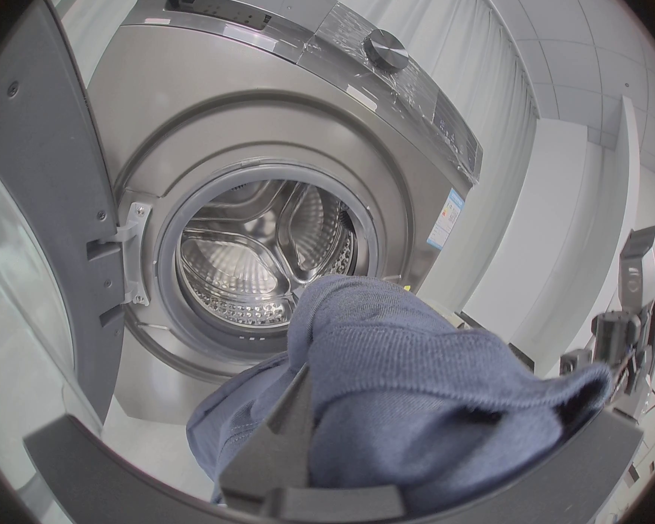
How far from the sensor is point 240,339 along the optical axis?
32.0cm

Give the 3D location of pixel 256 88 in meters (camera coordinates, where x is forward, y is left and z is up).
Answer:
(0.140, 0.069, 0.167)

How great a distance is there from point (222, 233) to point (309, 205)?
24.4 cm

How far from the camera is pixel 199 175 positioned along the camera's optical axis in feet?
0.54

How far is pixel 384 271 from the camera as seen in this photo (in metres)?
0.33

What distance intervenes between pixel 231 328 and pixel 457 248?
160.1 cm

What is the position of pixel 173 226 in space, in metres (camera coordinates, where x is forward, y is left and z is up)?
(0.170, 0.163, 0.037)

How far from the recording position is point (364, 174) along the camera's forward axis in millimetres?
235

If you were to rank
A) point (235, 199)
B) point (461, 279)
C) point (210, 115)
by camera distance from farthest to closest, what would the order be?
point (461, 279) → point (235, 199) → point (210, 115)

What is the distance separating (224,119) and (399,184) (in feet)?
0.76

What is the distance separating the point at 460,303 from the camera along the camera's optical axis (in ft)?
6.20

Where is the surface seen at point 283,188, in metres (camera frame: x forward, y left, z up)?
(0.465, 0.112, 0.186)

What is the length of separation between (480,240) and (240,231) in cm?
192.9

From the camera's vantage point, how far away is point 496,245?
1.71 meters

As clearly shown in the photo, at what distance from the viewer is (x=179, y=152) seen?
0.15m

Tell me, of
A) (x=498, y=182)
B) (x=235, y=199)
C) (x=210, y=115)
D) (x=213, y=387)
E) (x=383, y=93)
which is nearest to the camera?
(x=210, y=115)

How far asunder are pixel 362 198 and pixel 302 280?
417mm

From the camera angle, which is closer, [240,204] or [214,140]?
[214,140]

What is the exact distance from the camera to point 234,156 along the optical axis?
0.560ft

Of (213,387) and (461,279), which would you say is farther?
(461,279)

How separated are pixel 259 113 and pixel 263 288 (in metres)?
0.48

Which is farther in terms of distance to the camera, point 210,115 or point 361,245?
point 361,245

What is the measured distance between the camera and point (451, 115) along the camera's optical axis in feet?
0.76
